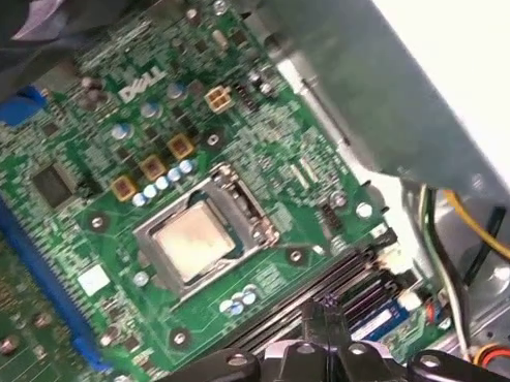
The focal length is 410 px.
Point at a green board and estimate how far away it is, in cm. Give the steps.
Position in the image: (270, 137)
Edge pixels: (78, 64), (264, 309)
Apparent size = √((264 − 78)² + (309 − 64)²) = 308 px
Actual size ≈ 16.4 cm
Depth = focal length × actual size / apparent size = 410 × 16.4 / 308 = 21.8 cm
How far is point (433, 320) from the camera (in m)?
0.202
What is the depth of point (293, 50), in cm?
19.7
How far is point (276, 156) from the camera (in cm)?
21.8
